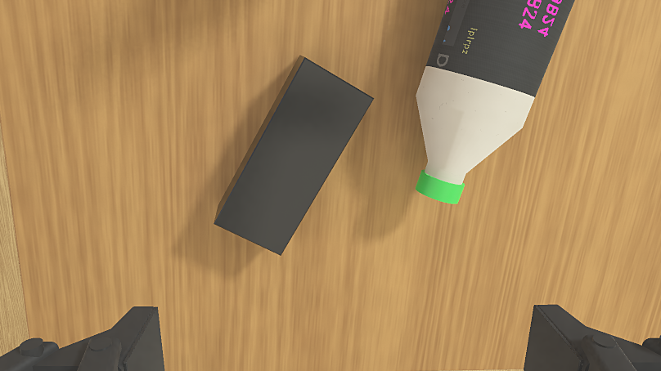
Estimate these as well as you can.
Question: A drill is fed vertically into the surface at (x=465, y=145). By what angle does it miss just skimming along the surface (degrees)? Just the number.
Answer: 59

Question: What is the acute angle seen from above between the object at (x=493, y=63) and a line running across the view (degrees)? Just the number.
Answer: 73

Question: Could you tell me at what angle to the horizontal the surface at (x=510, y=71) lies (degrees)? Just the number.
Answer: 1

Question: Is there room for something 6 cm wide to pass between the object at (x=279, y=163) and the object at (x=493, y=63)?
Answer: No

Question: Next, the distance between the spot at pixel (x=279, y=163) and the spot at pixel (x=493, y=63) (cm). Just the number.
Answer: 14

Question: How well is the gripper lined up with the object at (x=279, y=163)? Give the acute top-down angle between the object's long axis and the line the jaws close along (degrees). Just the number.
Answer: 60

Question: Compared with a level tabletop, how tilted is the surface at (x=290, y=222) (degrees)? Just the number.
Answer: 0

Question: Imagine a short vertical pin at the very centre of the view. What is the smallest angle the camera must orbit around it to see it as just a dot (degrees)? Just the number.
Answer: 19

